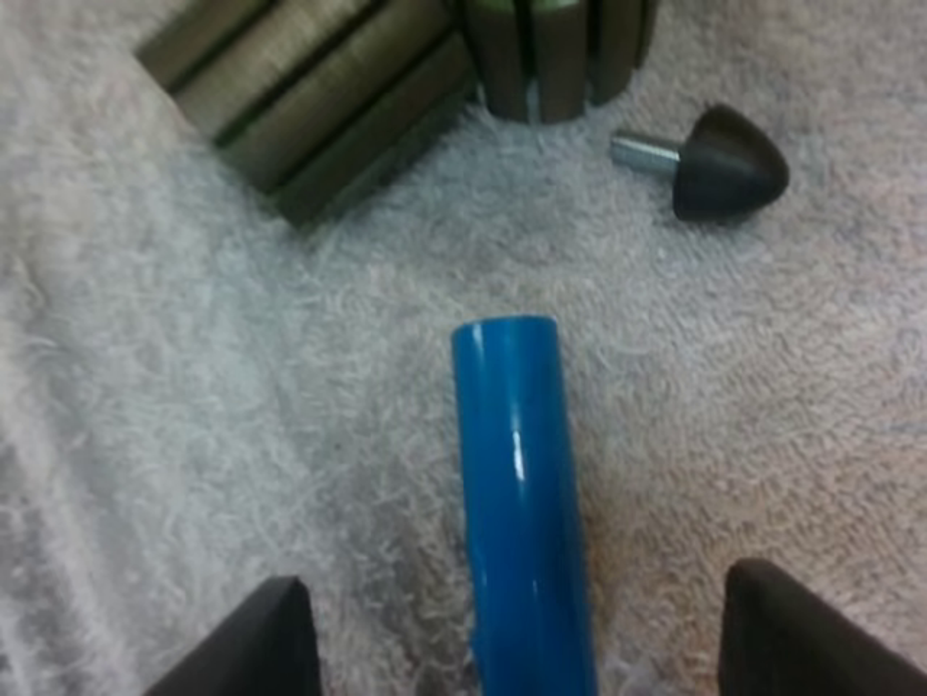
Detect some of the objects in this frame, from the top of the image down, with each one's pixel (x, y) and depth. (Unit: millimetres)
black cone screw: [727, 168], 142 mm
blue cylinder: [532, 635], 131 mm

